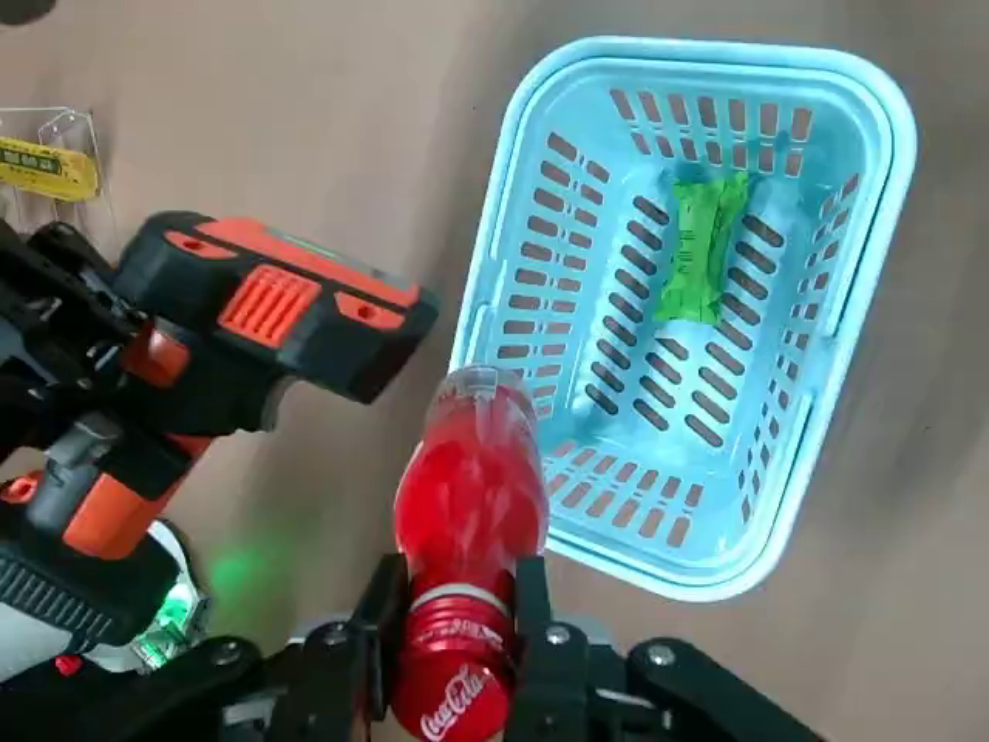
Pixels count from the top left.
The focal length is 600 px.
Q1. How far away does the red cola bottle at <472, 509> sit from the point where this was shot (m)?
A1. 0.162 m

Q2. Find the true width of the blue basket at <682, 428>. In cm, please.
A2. 23.3 cm

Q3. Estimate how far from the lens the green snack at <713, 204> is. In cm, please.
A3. 46.9 cm

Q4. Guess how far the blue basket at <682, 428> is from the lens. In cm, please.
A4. 53.2 cm

